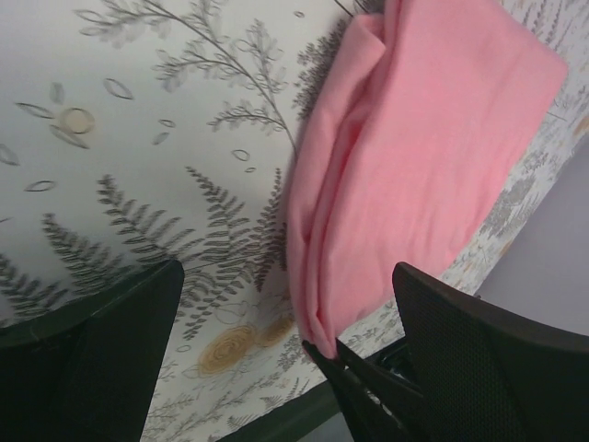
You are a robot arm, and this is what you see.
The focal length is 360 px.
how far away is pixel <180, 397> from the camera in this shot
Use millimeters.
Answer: 212
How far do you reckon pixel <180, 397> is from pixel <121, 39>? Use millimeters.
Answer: 192
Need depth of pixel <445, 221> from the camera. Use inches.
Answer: 11.0
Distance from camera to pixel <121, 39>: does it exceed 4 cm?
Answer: Yes.
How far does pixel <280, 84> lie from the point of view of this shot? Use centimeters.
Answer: 13.4
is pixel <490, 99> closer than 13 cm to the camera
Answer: No.
